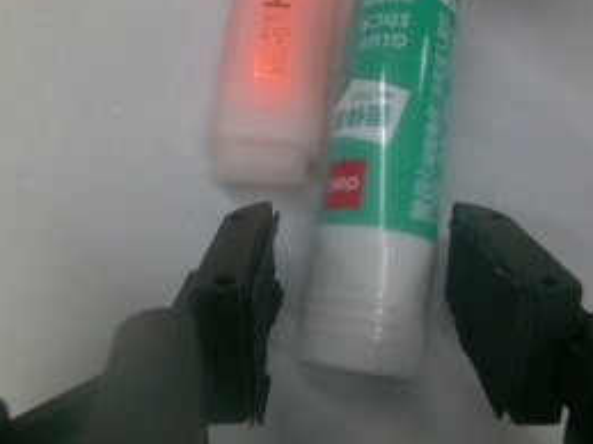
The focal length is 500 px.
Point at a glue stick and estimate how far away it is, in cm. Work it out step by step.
Location: (383, 165)
Endpoints: (327, 145), (443, 159)
Size in pixels = √((443 − 327)² + (159 − 145)²) = 117 px
Real size ≈ 2.3 cm
Distance = focal length × real size / size in pixels = 500 × 2.3 / 117 = 9.8 cm
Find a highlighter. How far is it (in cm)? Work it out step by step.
Location: (275, 53)
Endpoints: (222, 50), (329, 65)
Size in pixels = √((329 − 222)² + (65 − 50)²) = 108 px
Real size ≈ 2.5 cm
Distance = focal length × real size / size in pixels = 500 × 2.5 / 108 = 11.6 cm
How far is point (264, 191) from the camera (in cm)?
12.0
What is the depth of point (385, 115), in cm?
9.8
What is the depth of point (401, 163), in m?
0.096
